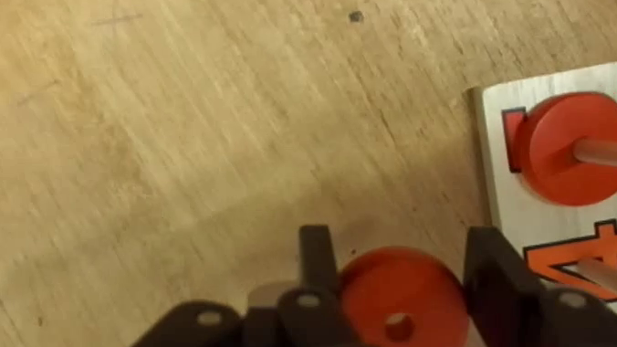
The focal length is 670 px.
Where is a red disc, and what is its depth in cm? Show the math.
Position in the image: (575, 116)
Endpoints: (566, 95), (590, 204)
Size in pixels = √((590 − 566)² + (204 − 95)²) = 112 px
True size ≈ 3.8 cm
Depth = focal length × true size ÷ size in pixels = 670 × 3.8 ÷ 112 = 22.7 cm
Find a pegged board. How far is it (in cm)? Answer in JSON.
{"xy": [608, 230], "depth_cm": 23.6}
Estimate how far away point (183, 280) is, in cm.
24.3
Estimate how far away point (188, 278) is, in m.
0.24
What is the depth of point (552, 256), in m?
0.24
